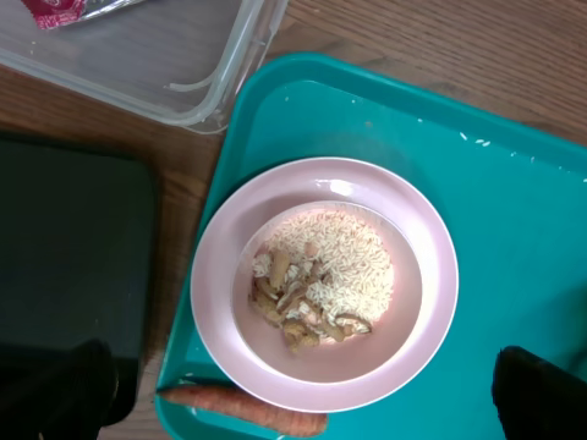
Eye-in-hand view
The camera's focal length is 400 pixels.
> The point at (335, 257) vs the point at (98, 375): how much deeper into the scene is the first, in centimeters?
18.4 cm
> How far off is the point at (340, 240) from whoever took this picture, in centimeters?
27.4 cm
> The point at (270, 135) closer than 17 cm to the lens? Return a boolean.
False
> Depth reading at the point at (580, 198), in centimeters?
29.2 cm
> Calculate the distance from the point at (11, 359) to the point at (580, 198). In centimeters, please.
44.3 cm
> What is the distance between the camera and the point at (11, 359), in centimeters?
29.8 cm
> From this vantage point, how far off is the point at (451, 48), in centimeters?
27.3 cm
